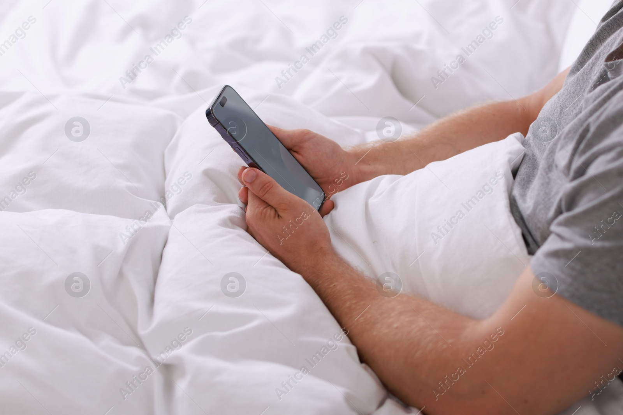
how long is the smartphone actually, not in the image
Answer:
Approximately 0.145m.
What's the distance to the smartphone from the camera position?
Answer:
Looks like 0.593m.
